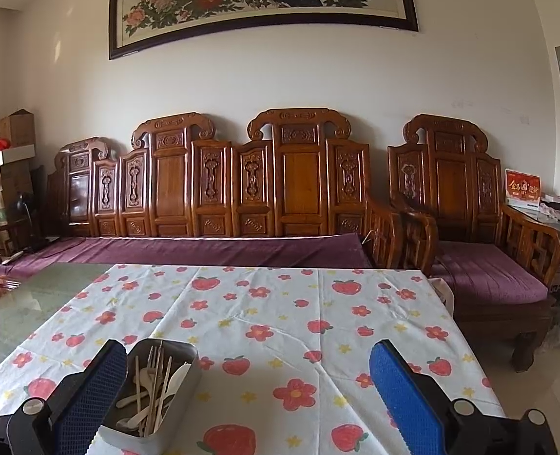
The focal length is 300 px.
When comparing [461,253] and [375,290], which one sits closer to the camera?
[375,290]

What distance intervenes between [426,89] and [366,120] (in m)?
0.405

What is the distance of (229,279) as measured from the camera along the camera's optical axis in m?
0.829

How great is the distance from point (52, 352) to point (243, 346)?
437 millimetres

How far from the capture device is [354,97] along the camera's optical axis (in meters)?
1.444

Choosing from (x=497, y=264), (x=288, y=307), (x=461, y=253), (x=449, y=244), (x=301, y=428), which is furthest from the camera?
(x=449, y=244)

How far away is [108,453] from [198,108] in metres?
1.617

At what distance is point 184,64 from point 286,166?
0.846 m

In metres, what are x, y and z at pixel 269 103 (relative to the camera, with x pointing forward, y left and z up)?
(1.502, 0.044, 0.661)

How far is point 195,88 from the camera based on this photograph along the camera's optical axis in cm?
151.6

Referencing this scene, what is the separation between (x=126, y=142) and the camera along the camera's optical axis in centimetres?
163.0

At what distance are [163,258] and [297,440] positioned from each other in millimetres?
1089

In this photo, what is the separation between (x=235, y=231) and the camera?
1.552 m

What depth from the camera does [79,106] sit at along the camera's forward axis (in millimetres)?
1589

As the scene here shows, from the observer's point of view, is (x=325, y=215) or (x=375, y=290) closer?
(x=375, y=290)

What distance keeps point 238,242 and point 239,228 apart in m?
0.131

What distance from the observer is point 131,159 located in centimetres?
160.6

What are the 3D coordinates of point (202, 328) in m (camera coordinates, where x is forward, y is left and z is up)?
(0.603, 0.166, -0.216)

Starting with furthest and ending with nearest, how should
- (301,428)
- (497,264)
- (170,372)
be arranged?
1. (497,264)
2. (170,372)
3. (301,428)

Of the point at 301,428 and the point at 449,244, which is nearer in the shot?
the point at 301,428

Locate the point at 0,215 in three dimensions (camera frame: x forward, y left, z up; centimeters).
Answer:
(137.0, 186.7, 15.2)

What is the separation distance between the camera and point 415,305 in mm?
671

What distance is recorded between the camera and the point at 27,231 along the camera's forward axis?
57.84 inches
